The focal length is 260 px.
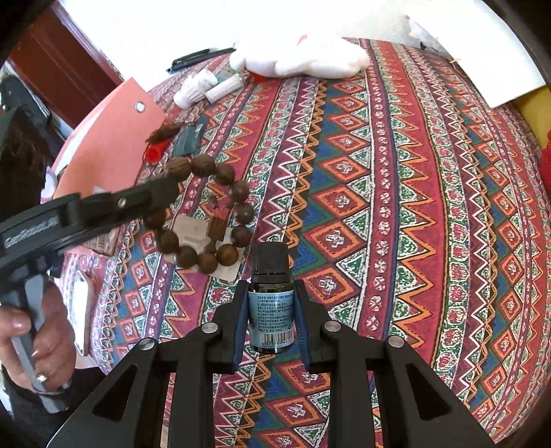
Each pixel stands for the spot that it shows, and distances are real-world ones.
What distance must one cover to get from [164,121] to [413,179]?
1.399 ft

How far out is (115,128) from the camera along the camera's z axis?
30.2 centimetres

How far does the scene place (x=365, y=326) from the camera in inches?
7.52

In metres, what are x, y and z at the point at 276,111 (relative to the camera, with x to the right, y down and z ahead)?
(-0.007, -0.176, 0.320)

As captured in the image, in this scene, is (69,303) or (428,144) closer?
(428,144)

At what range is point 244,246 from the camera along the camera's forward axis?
0.25 m

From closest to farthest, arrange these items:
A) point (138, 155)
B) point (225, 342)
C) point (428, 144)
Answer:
point (225, 342) → point (428, 144) → point (138, 155)

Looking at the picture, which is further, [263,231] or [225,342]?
[263,231]

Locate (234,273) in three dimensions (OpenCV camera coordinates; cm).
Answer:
(-4.6, 3.4, 24.2)

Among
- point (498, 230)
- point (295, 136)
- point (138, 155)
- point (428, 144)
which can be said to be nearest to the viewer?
point (498, 230)

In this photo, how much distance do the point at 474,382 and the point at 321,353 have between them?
189mm

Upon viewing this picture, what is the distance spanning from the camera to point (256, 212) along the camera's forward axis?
0.26m

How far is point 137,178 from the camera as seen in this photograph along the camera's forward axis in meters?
0.35

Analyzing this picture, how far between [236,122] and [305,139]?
116mm

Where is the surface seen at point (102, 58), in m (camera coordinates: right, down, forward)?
(-0.729, -0.735, 0.633)

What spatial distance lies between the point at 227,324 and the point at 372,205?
0.19 m

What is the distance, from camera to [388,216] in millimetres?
221

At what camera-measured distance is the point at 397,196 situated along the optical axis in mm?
226

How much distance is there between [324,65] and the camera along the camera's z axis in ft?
1.01

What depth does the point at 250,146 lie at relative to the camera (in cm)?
30.5

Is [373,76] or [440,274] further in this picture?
[373,76]

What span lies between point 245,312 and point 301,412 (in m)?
0.15

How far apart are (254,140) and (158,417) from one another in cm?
31.2
